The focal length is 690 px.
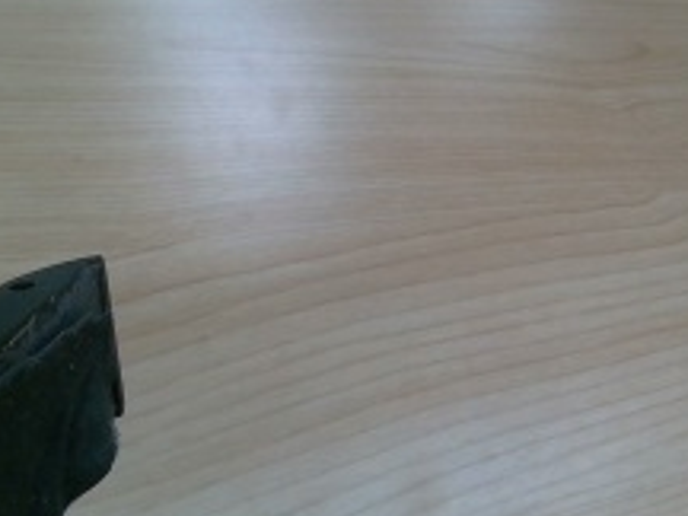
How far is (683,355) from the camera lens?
185 mm

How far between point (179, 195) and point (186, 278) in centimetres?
3.0

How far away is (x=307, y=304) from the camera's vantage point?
0.567ft

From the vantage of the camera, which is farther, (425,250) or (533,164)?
(533,164)

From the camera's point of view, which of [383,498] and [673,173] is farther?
[673,173]

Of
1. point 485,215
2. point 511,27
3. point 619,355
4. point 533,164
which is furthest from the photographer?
point 511,27

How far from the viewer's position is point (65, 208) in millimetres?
179

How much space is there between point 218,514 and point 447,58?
19.6 cm

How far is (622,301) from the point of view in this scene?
7.66 inches

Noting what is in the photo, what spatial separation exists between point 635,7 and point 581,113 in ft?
0.40

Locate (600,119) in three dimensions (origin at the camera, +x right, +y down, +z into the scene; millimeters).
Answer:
(99, -53, 261)

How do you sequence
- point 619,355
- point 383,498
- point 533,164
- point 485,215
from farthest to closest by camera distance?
point 533,164 → point 485,215 → point 619,355 → point 383,498

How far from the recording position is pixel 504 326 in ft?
0.59

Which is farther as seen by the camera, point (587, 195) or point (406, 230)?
point (587, 195)

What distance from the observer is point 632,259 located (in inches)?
8.18

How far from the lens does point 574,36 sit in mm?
305

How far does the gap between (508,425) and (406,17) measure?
186 mm

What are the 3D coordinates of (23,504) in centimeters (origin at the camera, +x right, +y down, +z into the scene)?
(-3.2, 2.5, 7.1)

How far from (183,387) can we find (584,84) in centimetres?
20.8

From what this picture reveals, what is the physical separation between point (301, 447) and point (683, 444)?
0.311ft

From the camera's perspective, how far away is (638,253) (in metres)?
0.21

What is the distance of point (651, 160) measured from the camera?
0.25 meters

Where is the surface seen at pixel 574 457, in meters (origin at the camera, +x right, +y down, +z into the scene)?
(0.054, 0.046, 0.156)
